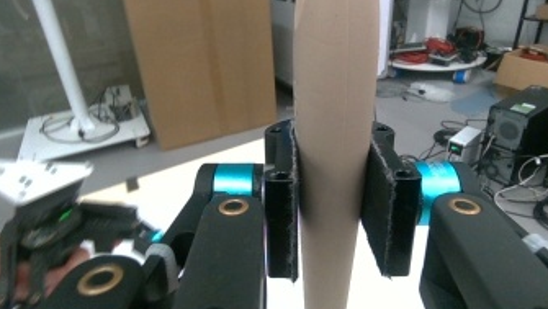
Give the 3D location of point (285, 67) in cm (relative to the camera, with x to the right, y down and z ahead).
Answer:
(8.2, -60.2, 243.5)

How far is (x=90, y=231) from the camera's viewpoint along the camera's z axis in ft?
1.147

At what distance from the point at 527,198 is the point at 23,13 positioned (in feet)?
9.122

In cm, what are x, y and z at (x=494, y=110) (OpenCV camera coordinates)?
(97.6, -19.5, 151.3)

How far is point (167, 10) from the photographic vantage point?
1770 millimetres

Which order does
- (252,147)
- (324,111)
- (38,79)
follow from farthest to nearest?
1. (38,79)
2. (252,147)
3. (324,111)

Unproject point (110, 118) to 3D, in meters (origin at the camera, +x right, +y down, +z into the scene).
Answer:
(-0.997, -0.222, 2.197)

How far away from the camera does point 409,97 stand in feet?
8.378

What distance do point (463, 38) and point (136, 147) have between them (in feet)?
8.976

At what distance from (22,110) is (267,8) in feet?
5.479

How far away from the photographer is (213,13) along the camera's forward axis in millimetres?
1867

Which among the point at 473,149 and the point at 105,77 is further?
the point at 105,77

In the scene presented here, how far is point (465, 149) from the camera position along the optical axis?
165.2 cm

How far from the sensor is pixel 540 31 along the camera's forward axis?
260.0 centimetres

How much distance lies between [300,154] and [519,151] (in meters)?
1.738

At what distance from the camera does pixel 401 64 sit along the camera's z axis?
2885mm

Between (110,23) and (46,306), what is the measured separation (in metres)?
2.568

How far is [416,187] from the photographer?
0.257 ft

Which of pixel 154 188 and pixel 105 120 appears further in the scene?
pixel 105 120

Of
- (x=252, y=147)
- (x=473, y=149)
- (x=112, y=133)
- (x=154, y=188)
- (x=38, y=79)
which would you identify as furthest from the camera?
(x=38, y=79)

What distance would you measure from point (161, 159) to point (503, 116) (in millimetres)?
1694

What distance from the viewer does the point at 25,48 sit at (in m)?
2.146

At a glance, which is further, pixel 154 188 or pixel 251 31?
pixel 251 31
